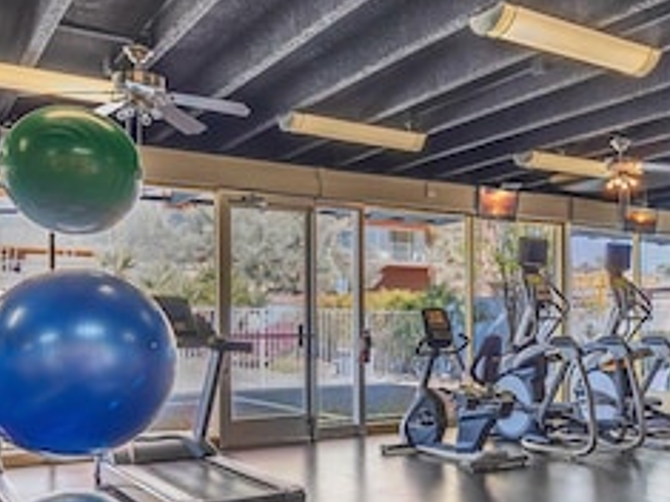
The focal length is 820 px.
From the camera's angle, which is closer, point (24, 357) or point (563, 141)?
point (24, 357)

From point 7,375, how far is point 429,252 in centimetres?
757

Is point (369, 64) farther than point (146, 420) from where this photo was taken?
Yes

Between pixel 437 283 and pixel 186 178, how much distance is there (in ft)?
10.6

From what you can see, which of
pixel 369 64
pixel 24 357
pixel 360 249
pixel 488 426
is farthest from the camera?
pixel 360 249

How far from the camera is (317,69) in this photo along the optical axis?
6.31 meters

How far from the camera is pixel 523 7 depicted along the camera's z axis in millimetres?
4614

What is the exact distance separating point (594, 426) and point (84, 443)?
16.8 feet

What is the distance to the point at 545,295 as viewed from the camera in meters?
7.69

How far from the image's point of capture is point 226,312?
8.39 metres

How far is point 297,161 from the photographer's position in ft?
29.6

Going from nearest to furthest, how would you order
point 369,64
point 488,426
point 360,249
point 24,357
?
point 24,357 → point 369,64 → point 488,426 → point 360,249

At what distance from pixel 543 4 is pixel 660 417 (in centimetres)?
534

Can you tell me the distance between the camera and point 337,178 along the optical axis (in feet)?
29.9

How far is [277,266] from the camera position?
8785 millimetres

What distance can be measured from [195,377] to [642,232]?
5.84 metres

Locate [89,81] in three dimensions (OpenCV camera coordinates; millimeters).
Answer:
(-1555, -1083, 5804)

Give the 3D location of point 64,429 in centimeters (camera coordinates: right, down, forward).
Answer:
(-82, 56, 264)

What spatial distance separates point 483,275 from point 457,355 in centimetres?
249

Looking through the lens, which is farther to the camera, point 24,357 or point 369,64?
point 369,64

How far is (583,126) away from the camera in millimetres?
7491

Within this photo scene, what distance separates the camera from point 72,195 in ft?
9.63

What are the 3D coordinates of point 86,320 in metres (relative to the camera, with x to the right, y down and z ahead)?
(-0.73, 0.22, 2.61)
